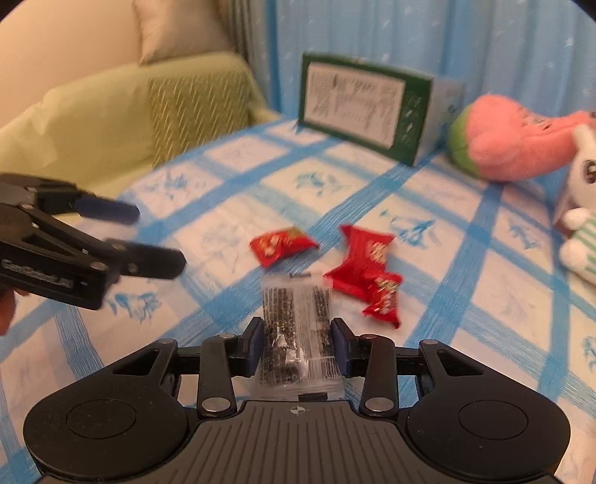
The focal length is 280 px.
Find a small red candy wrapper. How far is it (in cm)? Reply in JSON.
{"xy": [281, 244], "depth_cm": 21.0}
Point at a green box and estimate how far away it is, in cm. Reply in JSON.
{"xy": [363, 108], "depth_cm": 33.4}
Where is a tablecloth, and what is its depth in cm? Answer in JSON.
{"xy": [466, 305], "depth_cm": 18.7}
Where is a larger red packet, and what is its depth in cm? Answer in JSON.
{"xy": [363, 261], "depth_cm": 19.3}
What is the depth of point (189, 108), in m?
0.879
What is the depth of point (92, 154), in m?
0.837
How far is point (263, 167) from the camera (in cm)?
32.0
